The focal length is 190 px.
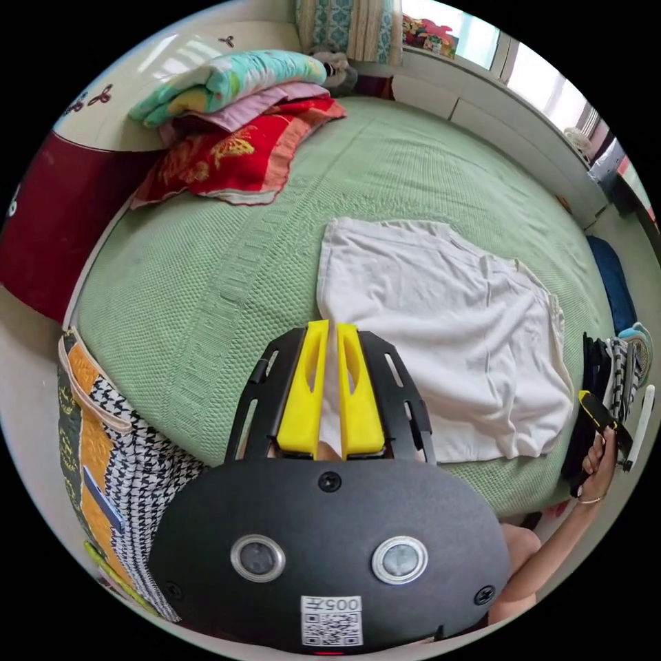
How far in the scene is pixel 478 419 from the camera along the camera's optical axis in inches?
8.84

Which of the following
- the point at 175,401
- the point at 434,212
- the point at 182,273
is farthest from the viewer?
the point at 434,212

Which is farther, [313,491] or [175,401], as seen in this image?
[175,401]

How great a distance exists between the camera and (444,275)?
10.33 inches

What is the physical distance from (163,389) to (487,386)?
0.489 metres

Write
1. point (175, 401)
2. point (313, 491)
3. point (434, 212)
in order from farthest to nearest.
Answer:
point (434, 212), point (175, 401), point (313, 491)

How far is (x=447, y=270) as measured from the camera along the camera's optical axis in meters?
0.265

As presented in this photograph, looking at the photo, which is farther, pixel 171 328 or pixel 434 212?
pixel 434 212

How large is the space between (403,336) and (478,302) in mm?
152

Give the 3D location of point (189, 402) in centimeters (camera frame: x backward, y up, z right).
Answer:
(-22.1, -9.4, -20.5)

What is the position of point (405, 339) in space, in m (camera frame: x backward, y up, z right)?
(-0.241, -0.005, 0.092)

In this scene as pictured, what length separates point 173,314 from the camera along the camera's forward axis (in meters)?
0.241

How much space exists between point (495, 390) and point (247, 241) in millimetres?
462

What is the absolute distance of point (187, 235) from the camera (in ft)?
0.906

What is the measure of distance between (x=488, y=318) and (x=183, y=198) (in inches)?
26.72

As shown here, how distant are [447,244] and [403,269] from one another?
0.109 meters

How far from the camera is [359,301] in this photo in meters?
0.250

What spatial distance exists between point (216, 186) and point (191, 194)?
9.8 cm

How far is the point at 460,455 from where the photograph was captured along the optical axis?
216 millimetres

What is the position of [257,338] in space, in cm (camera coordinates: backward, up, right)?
(-24.6, -0.3, -10.2)

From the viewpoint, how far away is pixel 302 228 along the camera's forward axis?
286mm

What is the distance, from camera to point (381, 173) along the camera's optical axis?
0.333 m
